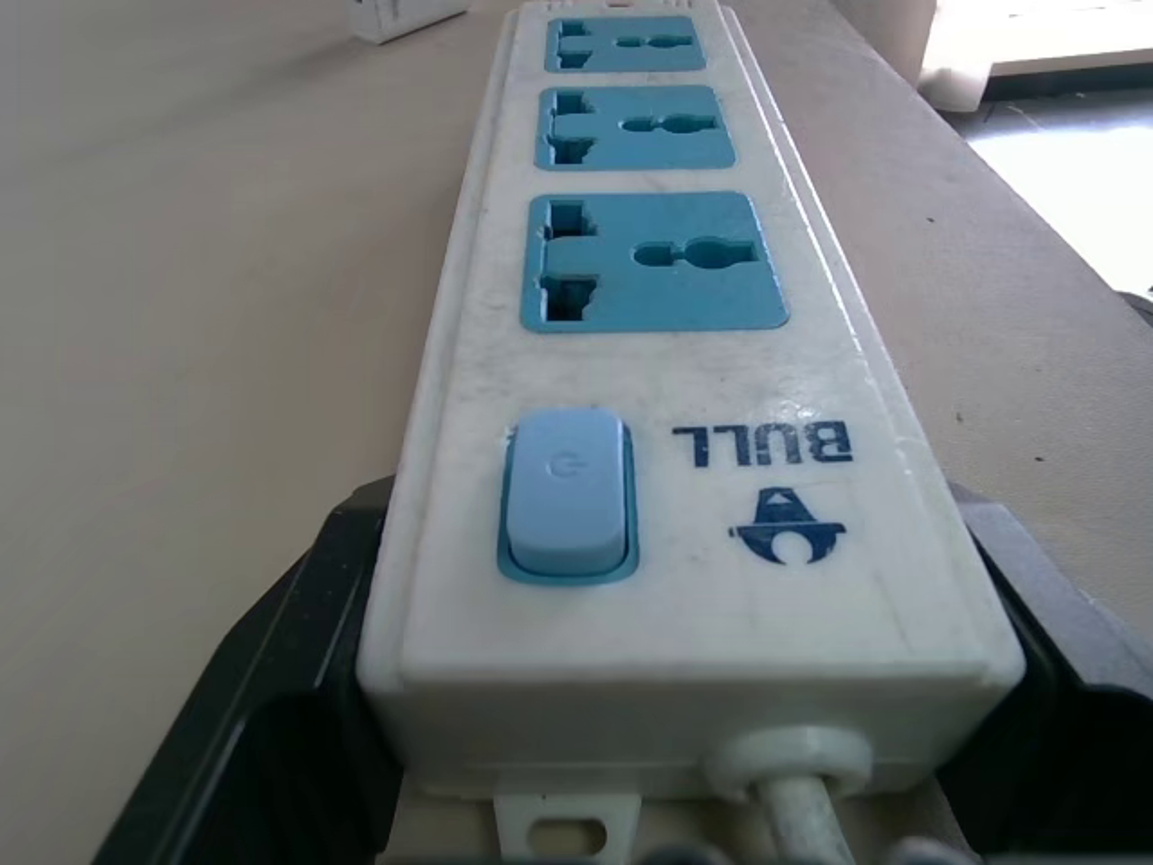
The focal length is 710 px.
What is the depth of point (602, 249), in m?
0.09
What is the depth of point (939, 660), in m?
0.06
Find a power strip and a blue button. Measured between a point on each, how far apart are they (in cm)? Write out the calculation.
Power strip: pixel (678, 568), depth: about 6.3 cm
Blue button: pixel (566, 523), depth: about 6.3 cm
Gap across the image: about 1.1 cm
Depth gap = 6.3 - 6.3 = 0.0 cm
Distance = sqrt(gap across the image^2 + depth gap^2) = sqrt(1.1^2 + 0.0^2) = 1.1 cm
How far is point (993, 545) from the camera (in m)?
0.07
